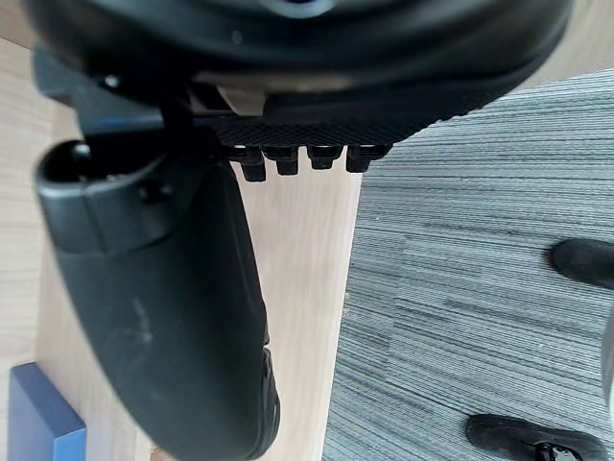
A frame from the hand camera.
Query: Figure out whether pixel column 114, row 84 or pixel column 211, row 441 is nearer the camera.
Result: pixel column 114, row 84
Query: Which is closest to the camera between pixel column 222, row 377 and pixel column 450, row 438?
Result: pixel column 222, row 377
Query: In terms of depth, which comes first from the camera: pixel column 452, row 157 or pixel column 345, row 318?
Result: pixel column 452, row 157
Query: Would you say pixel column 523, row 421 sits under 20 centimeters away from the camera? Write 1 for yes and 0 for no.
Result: 0
